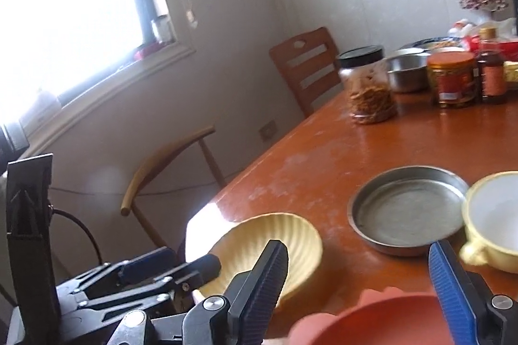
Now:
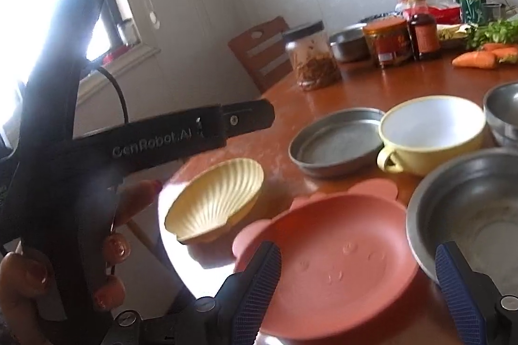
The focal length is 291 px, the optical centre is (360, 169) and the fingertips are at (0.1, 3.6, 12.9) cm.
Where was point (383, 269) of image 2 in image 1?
out of view
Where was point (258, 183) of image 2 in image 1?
[314, 257]
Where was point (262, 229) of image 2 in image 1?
[327, 325]
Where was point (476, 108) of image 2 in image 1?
out of view
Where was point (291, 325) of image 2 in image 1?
out of view
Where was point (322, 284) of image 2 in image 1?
out of view
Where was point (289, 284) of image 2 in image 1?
out of view
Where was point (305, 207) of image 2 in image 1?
[378, 304]
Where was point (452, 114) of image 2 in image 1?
out of view
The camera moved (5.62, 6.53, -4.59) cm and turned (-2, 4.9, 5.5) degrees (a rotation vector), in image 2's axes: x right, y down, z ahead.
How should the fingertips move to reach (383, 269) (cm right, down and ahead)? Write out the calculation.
Same point in image 1: out of view, so can't triangulate
Depth ~ 21.7 cm
Right of the camera ~ 1.8 cm
Down from the camera ~ 7.8 cm
Offset = (right, down, depth) - fingertips = (1.8, 7.8, 21.7) - (0.1, 3.6, 12.9) = (1.7, 4.2, 8.8) cm
Between the fingers? no
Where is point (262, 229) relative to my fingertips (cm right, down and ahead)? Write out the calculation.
Same point in image 1: (327, 325)
Lens distortion: too large to triangulate
Depth ~ 25.0 cm
Right of the camera ~ -8.9 cm
Down from the camera ~ 5.4 cm
Offset = (right, down, depth) - fingertips = (-8.9, 5.4, 25.0) - (0.1, 3.6, 12.9) = (-9.0, 1.8, 12.1) cm
Between the fingers? no
